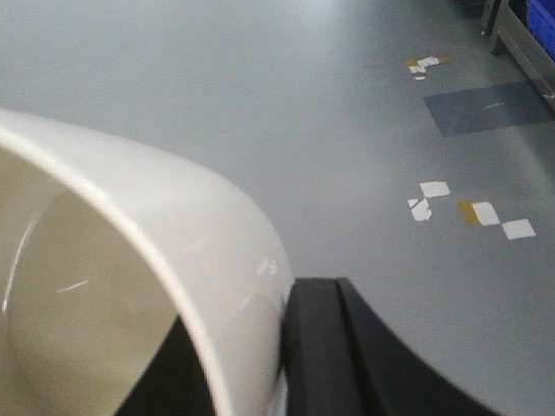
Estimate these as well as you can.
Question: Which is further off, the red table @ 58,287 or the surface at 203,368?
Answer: Not visible

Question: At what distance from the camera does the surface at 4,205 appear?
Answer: 162 mm

